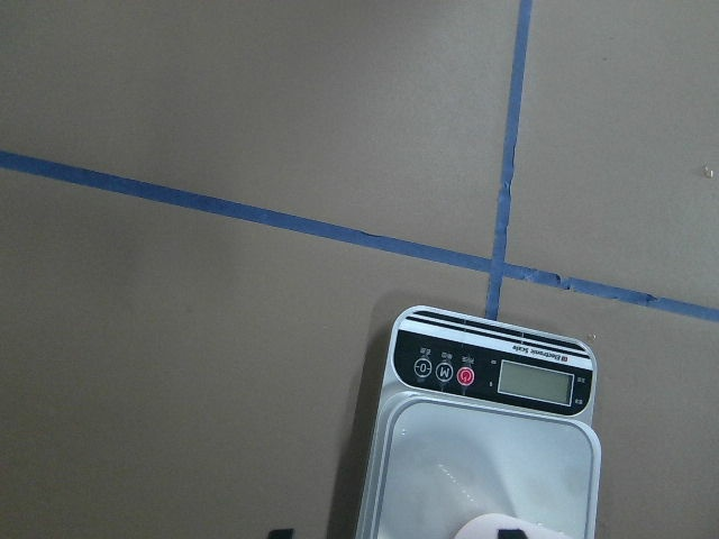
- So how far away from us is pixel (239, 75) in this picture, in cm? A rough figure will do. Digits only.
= 35
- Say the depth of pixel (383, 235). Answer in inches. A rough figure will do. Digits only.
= 14
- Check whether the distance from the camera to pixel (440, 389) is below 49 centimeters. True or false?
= True.
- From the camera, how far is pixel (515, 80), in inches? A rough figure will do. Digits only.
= 16
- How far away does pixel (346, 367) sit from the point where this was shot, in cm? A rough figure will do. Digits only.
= 34
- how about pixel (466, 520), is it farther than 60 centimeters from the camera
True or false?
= False.
